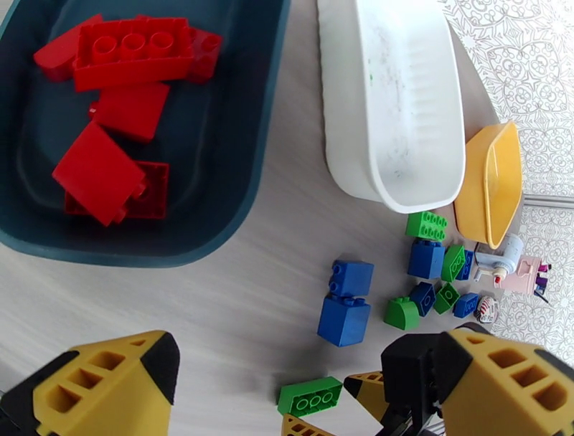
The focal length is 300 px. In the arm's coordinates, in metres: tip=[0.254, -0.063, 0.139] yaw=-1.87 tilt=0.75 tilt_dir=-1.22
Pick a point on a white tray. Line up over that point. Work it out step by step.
White tray: pixel (402, 107)
Where the gripper would land: (184, 272)
Gap right in the picture ≈ 0.238 m
Gap up in the picture ≈ 0.157 m
Picture right, in the arm's axes = (cos(yaw), sin(yaw)) = (cos(-1.87), sin(-1.87)) = (-0.295, -0.956)
Picture up, in the arm's axes = (-sin(yaw), cos(yaw)) = (0.956, -0.295)
Move = gap right · picture right + gap up · picture up = 0.238 · (-0.295, -0.956) + 0.157 · (0.956, -0.295) = (0.080, -0.274) m
New position = tip + move = (0.254, -0.063) + (0.080, -0.274) = (0.334, -0.337) m
Length of the move = √(0.080² + (-0.274)²) = 0.285 m
Lined up before moving (within 0.02 m)? 0.285 ≥ 0.02, so no
